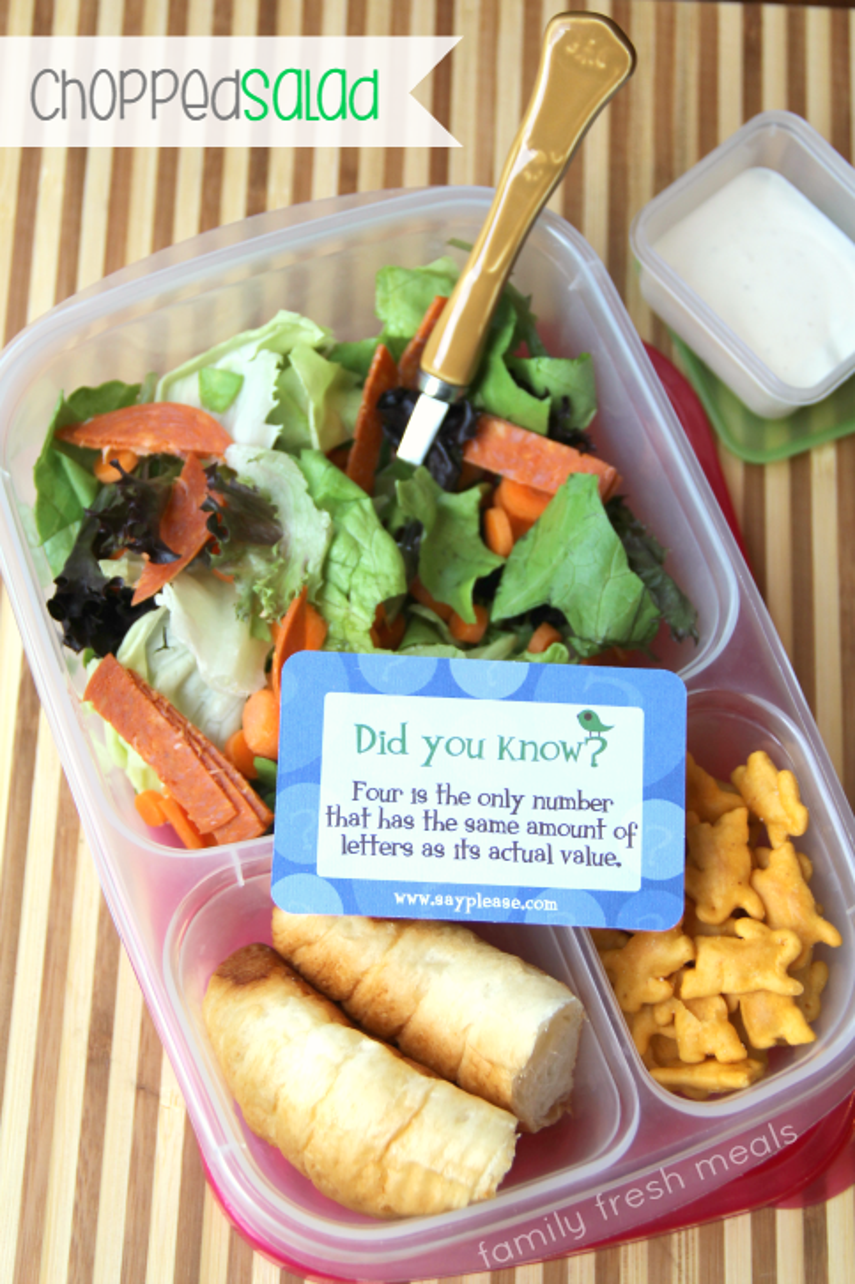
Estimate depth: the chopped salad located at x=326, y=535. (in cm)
Around 40cm.

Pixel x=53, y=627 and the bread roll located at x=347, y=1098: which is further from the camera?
It would be pixel x=53, y=627.

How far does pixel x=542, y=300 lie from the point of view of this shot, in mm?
About 445mm.

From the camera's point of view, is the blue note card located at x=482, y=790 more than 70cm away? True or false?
false

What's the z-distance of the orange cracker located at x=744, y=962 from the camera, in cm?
That's 37cm.

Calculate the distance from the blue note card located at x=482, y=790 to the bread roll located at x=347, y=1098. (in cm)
roughly 8cm

